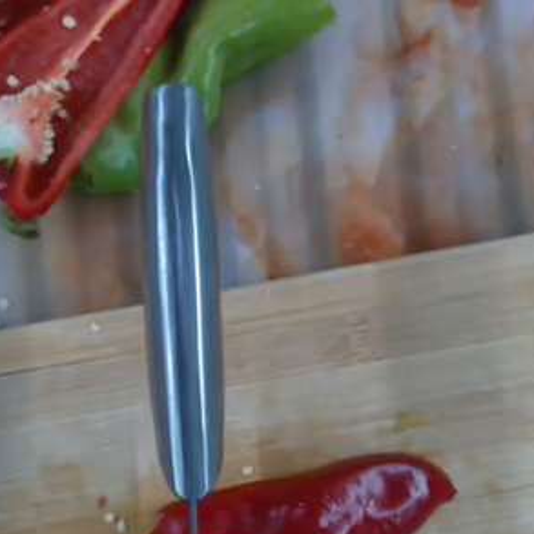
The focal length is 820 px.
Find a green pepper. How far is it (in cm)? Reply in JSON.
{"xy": [236, 35], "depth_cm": 31.6}
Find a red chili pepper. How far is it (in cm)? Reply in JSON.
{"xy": [41, 88], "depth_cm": 29.8}
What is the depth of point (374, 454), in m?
0.321
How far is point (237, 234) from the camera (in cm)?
34.3
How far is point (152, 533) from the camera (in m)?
0.319
